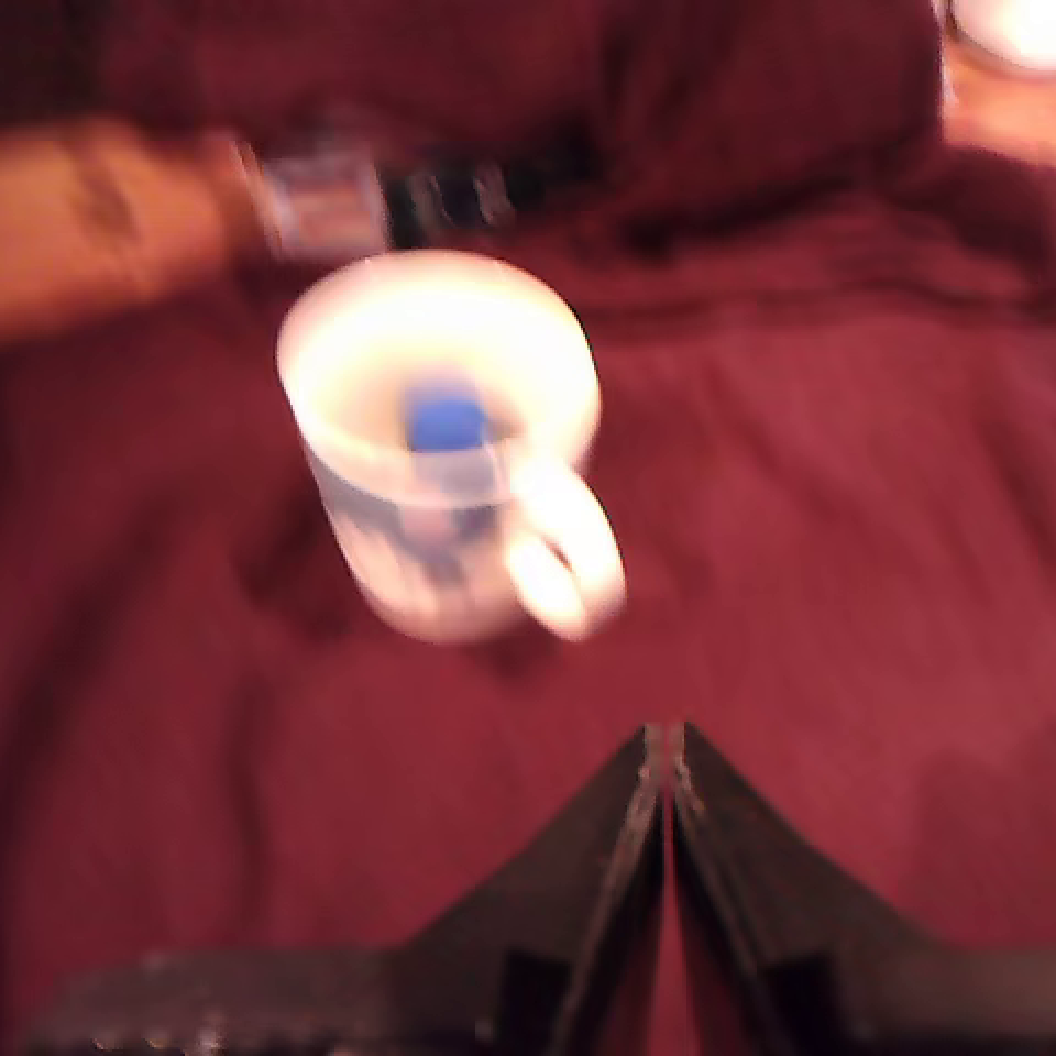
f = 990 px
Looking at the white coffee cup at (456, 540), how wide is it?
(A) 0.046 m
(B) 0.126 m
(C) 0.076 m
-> C
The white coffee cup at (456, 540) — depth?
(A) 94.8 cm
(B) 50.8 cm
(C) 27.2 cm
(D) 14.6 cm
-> C
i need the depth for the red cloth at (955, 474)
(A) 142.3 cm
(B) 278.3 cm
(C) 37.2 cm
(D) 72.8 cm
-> C
